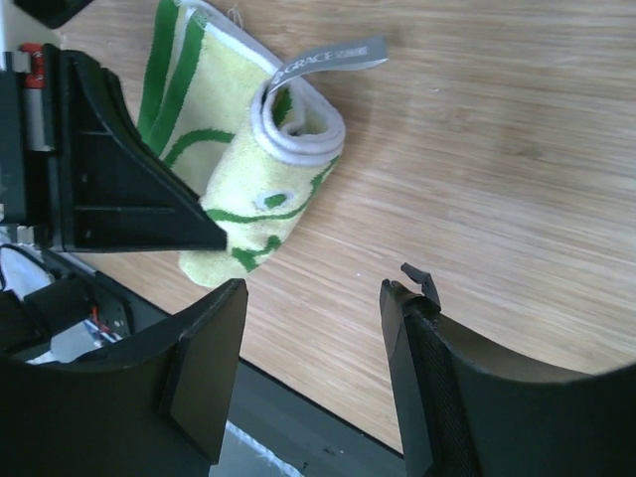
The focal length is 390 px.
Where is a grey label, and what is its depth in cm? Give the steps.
Position in the image: (361, 54)
Endpoints: (273, 75), (386, 46)
Size in the image = sqrt((386 - 273)**2 + (75 - 46)**2) = 117 px
Actual size ~ 5.2 cm
Depth = focal length * actual size / size in the image = 390 * 5.2 / 117 = 17.3 cm
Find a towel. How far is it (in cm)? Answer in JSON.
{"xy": [254, 151], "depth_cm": 18.6}
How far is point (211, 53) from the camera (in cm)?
23.3
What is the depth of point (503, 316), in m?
0.208
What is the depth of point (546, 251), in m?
0.183
